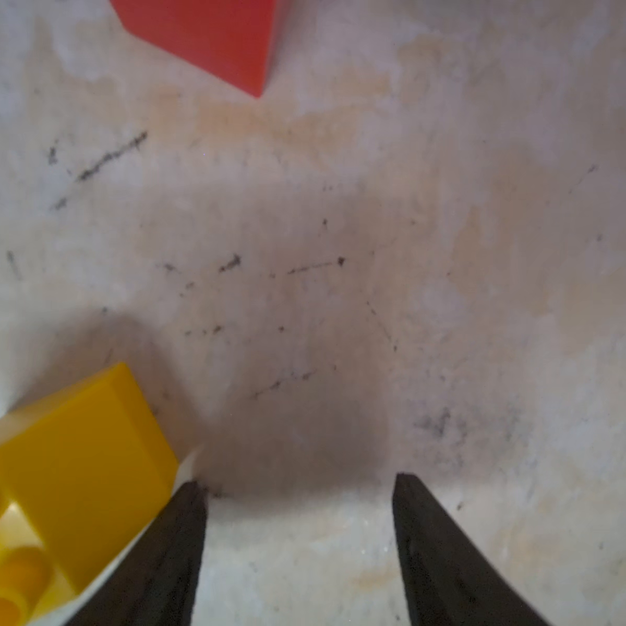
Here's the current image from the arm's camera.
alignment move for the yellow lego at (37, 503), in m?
left: 0.048 m, then up: 0.029 m
